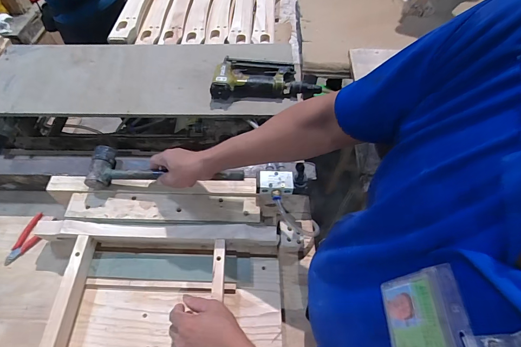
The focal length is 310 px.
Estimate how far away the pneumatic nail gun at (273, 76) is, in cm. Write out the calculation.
Opposite edges: (209, 86), (322, 86)
Real span ≈ 28.0 cm
Span in pixels = 322 − 209 = 113 px
Distance = focal length × real span ÷ span in pixels = 310 × 28.0 ÷ 113 = 76.8 cm
